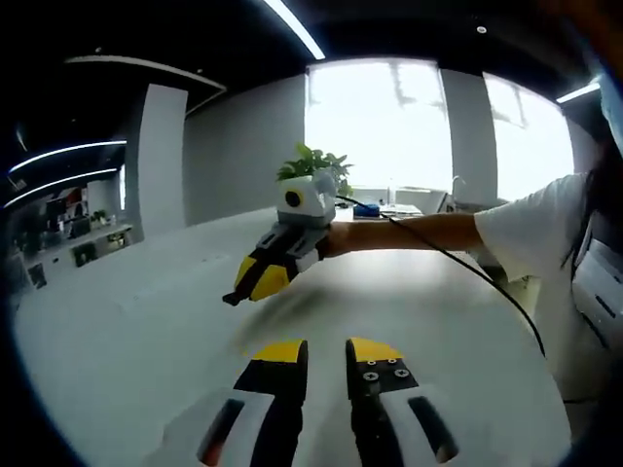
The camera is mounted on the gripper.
> Is the spot at pixel 264,105 nearer to the camera than the potted plant at 313,161, or the other way round?
potted plant at 313,161
> Work out whether the spot at pixel 327,220 or the spot at pixel 206,160 is the more distant one.
spot at pixel 206,160
> Range to the spot at pixel 186,230? Report lengths in centimeters. No need to be exact. Number only.
84
> Depth reading at the spot at pixel 236,153? Report lengths in centimeters. No need to be exact. Number only.
267
